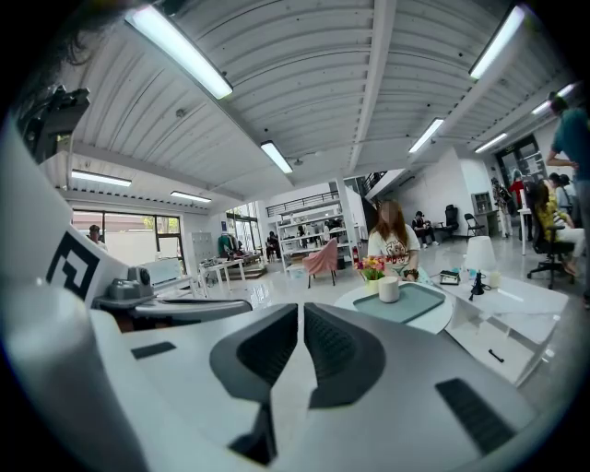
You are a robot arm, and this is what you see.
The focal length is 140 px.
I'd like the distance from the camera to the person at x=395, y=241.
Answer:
3.6 ft
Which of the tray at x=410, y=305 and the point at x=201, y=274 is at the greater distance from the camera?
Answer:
The point at x=201, y=274
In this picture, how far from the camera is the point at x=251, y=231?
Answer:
15.9 ft
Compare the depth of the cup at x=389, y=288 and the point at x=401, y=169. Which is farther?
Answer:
The point at x=401, y=169
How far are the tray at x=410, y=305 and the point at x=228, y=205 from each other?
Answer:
17.4 ft
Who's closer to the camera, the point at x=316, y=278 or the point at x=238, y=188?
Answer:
The point at x=316, y=278
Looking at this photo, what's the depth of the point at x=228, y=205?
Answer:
15.0 ft
